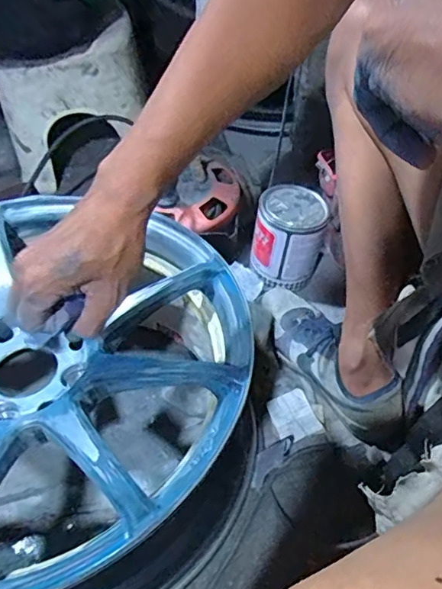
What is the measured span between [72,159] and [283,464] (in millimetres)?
665

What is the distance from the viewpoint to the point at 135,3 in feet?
4.102

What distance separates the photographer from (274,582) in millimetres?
525

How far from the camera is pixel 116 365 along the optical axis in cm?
48.7

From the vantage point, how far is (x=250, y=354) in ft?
1.572

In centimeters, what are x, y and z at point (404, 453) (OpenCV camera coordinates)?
(18.2, 15.8, 46.8)

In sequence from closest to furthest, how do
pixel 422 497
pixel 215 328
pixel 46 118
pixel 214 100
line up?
pixel 422 497, pixel 214 100, pixel 215 328, pixel 46 118

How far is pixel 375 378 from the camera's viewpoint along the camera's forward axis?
23.29 inches

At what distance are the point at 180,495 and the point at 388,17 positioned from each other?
0.348 m

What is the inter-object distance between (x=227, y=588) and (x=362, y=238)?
40.3 centimetres

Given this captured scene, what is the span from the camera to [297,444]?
24.27 inches

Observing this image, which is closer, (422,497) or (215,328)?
(422,497)

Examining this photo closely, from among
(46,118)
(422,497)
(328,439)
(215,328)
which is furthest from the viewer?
(46,118)

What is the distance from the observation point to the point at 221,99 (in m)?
0.385

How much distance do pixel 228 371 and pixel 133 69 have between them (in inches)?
24.32

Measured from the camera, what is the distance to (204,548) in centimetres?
54.3

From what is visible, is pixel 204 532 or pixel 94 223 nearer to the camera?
pixel 94 223

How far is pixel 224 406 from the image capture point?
0.455m

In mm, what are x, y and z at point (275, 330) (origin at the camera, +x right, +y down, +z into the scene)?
(80, 52, 690)

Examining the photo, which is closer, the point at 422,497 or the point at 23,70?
the point at 422,497

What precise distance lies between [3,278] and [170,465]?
0.279 meters

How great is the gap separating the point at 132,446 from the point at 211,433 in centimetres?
23.3

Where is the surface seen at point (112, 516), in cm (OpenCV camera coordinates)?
(-11.5, 25.1, 58.8)
